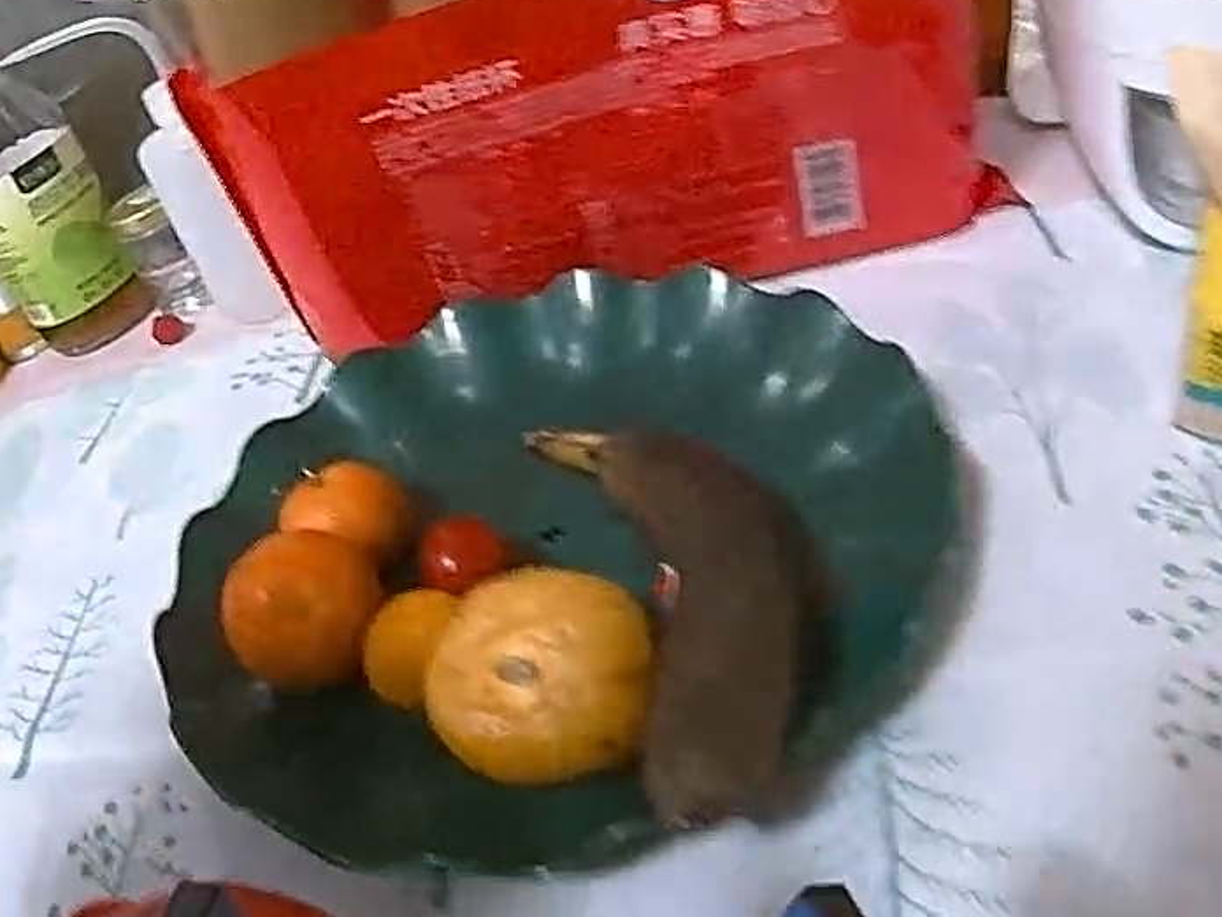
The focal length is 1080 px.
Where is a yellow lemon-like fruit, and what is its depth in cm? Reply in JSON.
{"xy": [539, 677], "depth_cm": 23.8}
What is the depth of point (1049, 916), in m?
0.21
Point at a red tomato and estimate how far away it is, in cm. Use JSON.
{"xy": [462, 550], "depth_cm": 30.1}
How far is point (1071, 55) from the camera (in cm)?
33.4
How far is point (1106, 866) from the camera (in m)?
0.21
